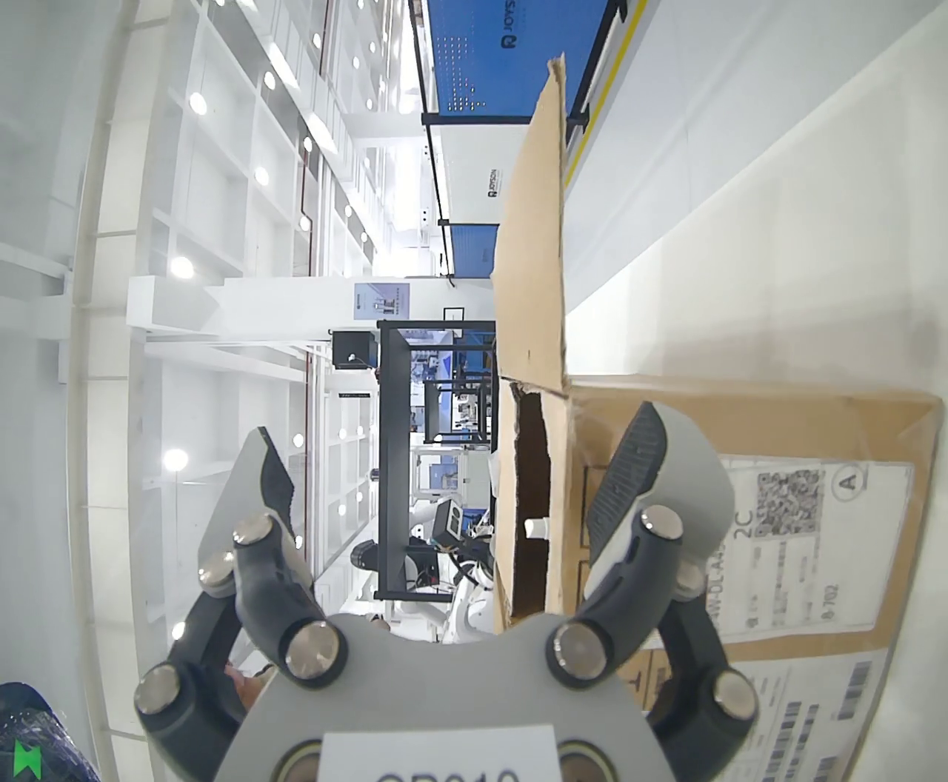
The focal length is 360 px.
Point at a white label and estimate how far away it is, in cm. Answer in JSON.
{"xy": [492, 753], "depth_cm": 5.5}
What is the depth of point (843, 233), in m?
0.170
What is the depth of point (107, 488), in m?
3.293
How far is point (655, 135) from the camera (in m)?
1.580
